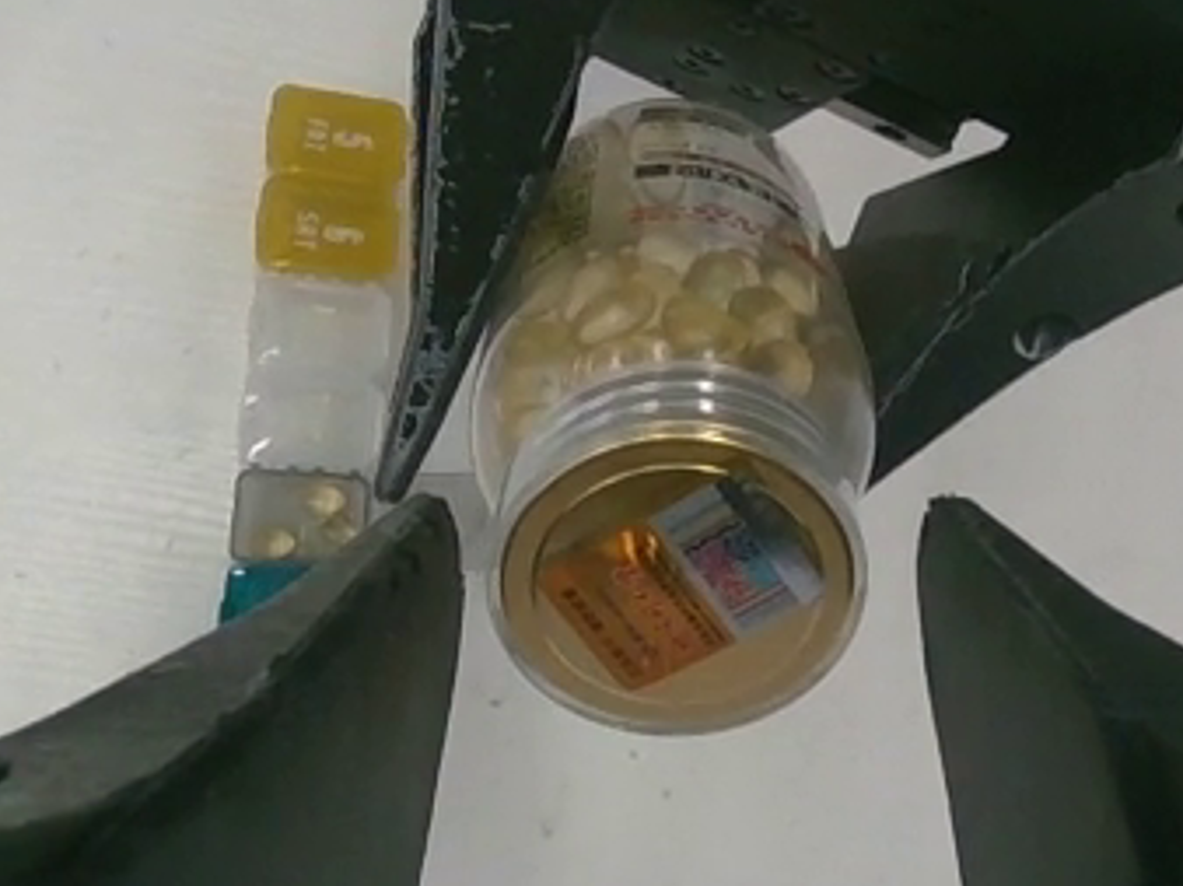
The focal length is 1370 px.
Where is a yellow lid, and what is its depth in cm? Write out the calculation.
Location: (344, 138)
Endpoints: (329, 178), (347, 96)
Size in pixels = sqrt((347 - 329)^2 + (178 - 96)^2) = 84 px
Real size ≈ 2.6 cm
Depth = focal length * real size / size in pixels = 1370 * 2.6 / 84 = 42.4 cm
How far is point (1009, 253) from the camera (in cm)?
16.8
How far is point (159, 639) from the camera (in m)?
0.394
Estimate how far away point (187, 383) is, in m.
0.409
